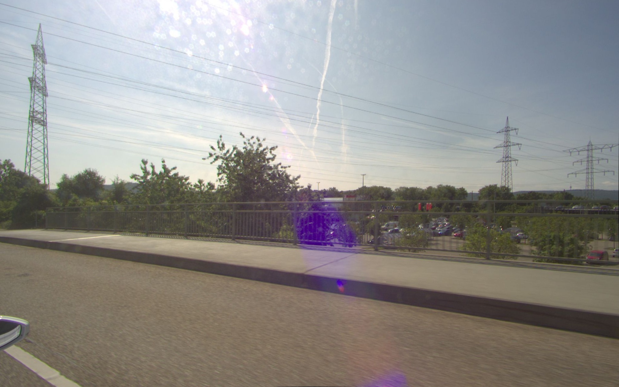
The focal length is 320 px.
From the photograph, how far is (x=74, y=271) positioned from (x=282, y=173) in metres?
16.3

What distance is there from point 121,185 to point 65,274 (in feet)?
60.1

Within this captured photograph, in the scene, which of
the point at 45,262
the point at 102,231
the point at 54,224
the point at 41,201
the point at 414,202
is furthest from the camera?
the point at 41,201

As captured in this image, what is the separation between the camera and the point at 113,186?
23287 millimetres

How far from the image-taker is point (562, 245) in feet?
84.3

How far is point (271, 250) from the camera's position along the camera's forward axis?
8371 millimetres

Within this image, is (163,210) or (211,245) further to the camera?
(163,210)

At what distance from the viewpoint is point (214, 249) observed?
344 inches

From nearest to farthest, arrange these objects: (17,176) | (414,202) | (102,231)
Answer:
(414,202)
(102,231)
(17,176)

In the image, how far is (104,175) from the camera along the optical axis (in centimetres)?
2342

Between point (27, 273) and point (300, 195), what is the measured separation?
15.1m

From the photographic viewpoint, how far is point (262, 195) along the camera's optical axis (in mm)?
18268

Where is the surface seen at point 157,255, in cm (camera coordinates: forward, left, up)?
(784, 379, -134)

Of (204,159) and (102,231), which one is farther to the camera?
(204,159)

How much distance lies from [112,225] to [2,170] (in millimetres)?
43303

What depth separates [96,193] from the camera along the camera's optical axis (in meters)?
22.8

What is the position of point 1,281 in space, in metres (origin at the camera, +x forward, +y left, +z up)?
(6.36, 6.20, -1.58)

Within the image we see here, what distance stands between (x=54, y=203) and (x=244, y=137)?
44.3 feet

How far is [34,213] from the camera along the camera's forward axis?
2010 cm

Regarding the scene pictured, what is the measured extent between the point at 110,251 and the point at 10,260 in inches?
103

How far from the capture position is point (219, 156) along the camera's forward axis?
22.8 meters

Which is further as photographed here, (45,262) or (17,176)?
(17,176)

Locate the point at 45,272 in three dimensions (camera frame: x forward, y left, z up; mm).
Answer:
(7149, 5972, -1575)
